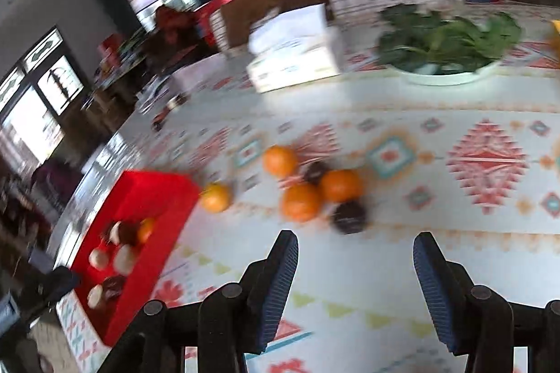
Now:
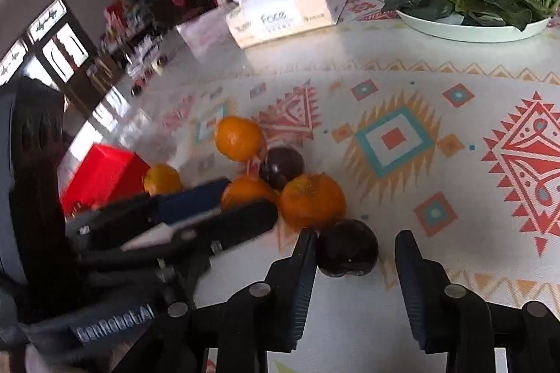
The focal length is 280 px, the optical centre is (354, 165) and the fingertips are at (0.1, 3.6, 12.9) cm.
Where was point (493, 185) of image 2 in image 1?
[454, 179]
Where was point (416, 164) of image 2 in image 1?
[404, 170]
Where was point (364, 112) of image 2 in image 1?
[368, 141]
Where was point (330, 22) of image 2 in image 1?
[334, 72]
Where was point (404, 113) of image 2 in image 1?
[395, 139]
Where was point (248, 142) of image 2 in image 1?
[290, 165]
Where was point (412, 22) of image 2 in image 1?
[397, 73]
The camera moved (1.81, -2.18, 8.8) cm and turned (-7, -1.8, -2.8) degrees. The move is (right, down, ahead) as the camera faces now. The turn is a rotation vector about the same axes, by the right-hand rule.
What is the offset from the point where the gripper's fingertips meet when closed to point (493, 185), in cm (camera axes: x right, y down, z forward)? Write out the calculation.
Match in image 1: (454, 179)
Lens distortion: large, but it has little effect on this depth
Without the rotation = (454, 179) rotated by (7, 1.8, 2.8) degrees = (464, 150)
Parallax in y = 150 - 185 = -35 px
Pixels from centre = 150 - 165 = -15 px
Depth = (focal length * move down - pixels from centre * move ahead) / parallax = (280 * (-2.18) - (-15) * 8.8) / (-35) = (-610.4 - (-132)) / (-35) = -478.4 / (-35) = 13.7 cm
Right of the camera: about 7.5 cm
Down from the camera: about 1.1 cm
From the fingertips = (right, down, depth) - fingertips = (7.5, 1.1, 13.7) - (0.1, 3.6, 12.9) = (7.4, -2.5, 0.8) cm
Is that point where the fingertips would close? no
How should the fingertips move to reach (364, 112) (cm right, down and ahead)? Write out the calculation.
Match in image 1: (368, 141)
Lens distortion: small
Without the rotation = (368, 141) rotated by (7, 1.8, 2.8) degrees = (379, 107)
Parallax in x = 379 - 364 = 15 px
Pixels from centre = 379 - 354 = 25 px
Depth = (focal length * move right - pixels from centre * move ahead) / parallax = (280 * 1.81 - 25 * 8.8) / 15 = (506.8 - 220) / 15 = 286.8 / 15 = 19.1 cm
Right of the camera = (x - centre x) * depth / focal length = (364 - 354) * 19.1 / 280 = 0.7 cm
Down from the camera = (y - centre y) * depth / focal length = (112 - 165) * 19.1 / 280 = -3.6 cm
From the fingertips = (right, down, depth) - fingertips = (0.7, -3.6, 19.1) - (0.1, 3.6, 12.9) = (0.6, -7.2, 6.2) cm
Is that point where the fingertips would close? no
